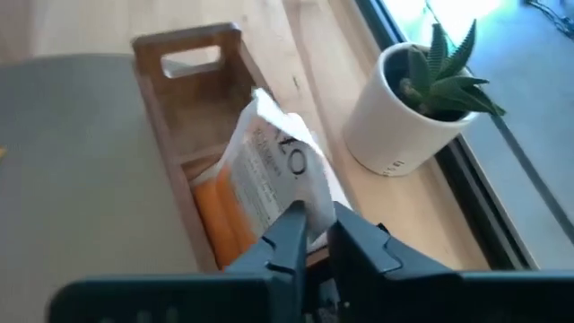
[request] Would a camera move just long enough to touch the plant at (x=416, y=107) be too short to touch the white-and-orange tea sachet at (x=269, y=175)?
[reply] no
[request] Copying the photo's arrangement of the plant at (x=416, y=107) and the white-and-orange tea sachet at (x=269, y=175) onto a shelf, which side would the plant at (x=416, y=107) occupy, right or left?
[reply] right
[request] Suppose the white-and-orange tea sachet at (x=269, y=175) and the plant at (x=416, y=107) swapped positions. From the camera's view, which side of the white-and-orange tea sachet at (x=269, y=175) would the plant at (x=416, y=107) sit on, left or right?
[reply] left
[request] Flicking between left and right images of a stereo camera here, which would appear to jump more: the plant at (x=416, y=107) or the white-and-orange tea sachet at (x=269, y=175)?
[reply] the white-and-orange tea sachet
